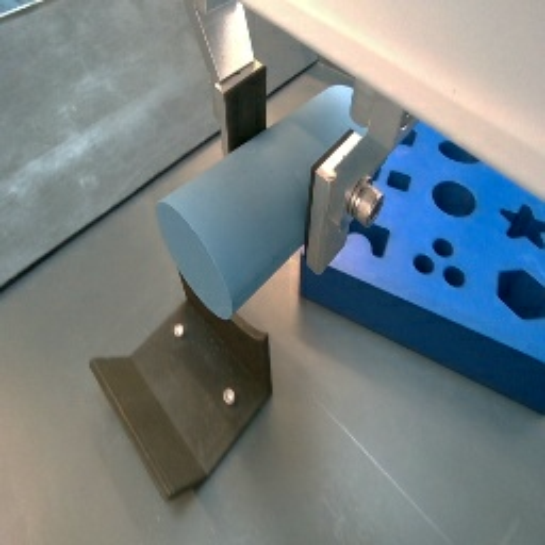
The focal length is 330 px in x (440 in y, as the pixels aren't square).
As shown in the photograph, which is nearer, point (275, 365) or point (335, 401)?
point (335, 401)

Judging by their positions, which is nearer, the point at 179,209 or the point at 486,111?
the point at 486,111

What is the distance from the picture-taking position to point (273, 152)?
0.432ft

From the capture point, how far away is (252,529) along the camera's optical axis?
0.25 metres

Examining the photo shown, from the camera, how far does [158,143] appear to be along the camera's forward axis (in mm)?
463

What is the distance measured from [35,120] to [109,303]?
201 millimetres

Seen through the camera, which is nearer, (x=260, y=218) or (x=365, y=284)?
(x=260, y=218)

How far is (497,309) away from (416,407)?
0.296 feet

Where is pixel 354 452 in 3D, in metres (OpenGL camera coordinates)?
(0.072, -0.111, -0.272)

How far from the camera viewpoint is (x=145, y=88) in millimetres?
462

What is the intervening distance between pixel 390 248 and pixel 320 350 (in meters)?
0.10

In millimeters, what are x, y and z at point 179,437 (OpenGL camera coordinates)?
(-73, -104, -278)

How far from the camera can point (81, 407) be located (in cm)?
30.4

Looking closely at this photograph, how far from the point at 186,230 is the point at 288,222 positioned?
1.48 inches

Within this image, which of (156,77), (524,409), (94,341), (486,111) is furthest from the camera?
(156,77)

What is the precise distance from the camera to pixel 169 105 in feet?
1.56

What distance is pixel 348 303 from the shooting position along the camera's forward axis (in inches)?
12.70

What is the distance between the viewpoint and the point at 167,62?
479 mm

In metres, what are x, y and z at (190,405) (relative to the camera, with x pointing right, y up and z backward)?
(-0.067, -0.088, -0.292)

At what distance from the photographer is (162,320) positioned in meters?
0.35

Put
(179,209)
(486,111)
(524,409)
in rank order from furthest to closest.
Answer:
(524,409) → (179,209) → (486,111)

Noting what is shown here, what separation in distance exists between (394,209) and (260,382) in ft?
0.61

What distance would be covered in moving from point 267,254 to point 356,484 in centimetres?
20.3
